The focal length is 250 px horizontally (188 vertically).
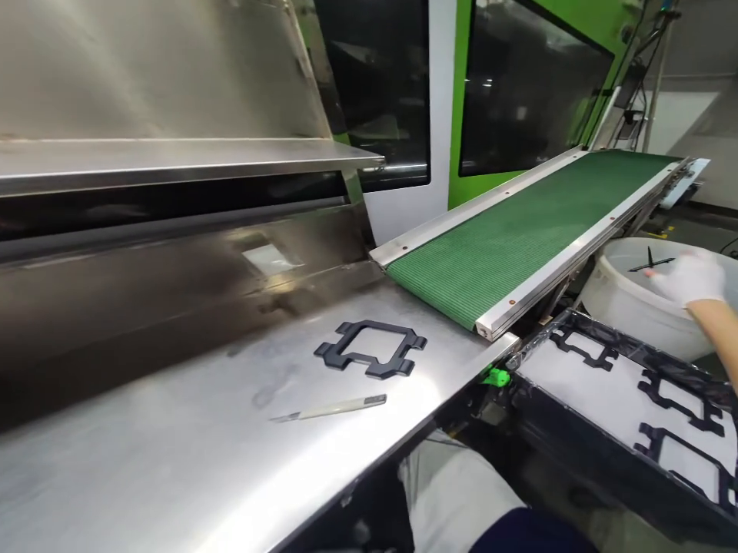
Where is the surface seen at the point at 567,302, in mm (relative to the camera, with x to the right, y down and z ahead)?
(1414, 269, 1502)

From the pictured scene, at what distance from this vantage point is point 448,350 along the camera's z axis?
0.500 meters

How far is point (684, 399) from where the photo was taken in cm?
40.6

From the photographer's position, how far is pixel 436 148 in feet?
2.412

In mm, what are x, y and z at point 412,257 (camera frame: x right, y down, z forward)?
(104, -64, 651)

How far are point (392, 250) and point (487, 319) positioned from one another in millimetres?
360

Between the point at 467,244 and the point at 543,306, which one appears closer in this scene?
the point at 467,244

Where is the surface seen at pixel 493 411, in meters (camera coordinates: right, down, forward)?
(0.509, 0.781, 0.984)

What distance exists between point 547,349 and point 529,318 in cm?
17.8

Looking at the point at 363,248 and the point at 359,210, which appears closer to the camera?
the point at 359,210

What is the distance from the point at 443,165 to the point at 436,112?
17.1cm

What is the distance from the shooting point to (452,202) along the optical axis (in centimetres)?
89.7

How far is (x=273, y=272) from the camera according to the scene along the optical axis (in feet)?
2.533

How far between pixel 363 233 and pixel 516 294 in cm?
50.7

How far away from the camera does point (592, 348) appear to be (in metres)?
0.584

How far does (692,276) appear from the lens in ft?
0.874

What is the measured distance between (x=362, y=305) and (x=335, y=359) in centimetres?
18.4

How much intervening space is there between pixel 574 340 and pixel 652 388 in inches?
9.65

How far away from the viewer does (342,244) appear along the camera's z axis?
84.9 centimetres

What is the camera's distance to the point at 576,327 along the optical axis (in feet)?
2.132
